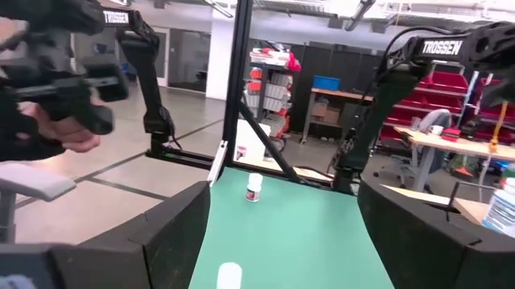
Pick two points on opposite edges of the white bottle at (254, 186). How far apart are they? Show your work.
Real size ~ 7.1 cm
Edge pixels: (252, 200), (256, 173)
Size in pixels = sqrt((256 - 252)**2 + (200 - 173)**2) = 27 px
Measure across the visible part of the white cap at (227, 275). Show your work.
Real size ~ 3.2 cm
Edge pixels: (218, 275), (241, 275)
Size in pixels = 241 - 218 = 23 px
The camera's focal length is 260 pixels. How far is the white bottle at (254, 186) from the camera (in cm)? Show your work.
Depth = focal length * real size / size in pixels = 260 * 7.1 / 27 = 68.4 cm
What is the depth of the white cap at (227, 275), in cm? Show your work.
Depth = focal length * real size / size in pixels = 260 * 3.2 / 23 = 36.2 cm
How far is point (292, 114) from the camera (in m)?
4.109
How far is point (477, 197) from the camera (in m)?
0.516
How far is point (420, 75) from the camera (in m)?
0.522
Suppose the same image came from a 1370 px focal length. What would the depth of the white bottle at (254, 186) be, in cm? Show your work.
Depth = focal length * real size / size in pixels = 1370 * 7.1 / 27 = 360.3 cm
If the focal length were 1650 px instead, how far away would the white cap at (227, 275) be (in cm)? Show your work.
Depth = focal length * real size / size in pixels = 1650 * 3.2 / 23 = 229.6 cm
